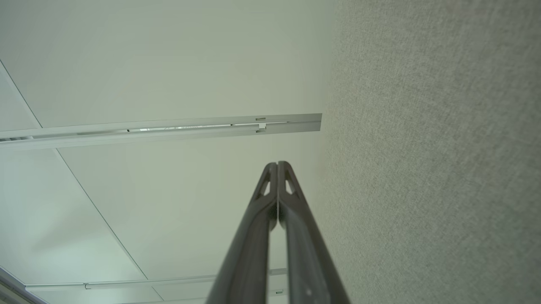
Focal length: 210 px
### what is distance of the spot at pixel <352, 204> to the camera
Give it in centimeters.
Roughly 27.3 cm.

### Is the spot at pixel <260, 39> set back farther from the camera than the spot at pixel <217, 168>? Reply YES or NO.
NO.

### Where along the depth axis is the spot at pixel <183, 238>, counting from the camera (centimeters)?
Roughly 107.8 cm.

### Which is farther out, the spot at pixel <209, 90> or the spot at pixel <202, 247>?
The spot at pixel <202, 247>.

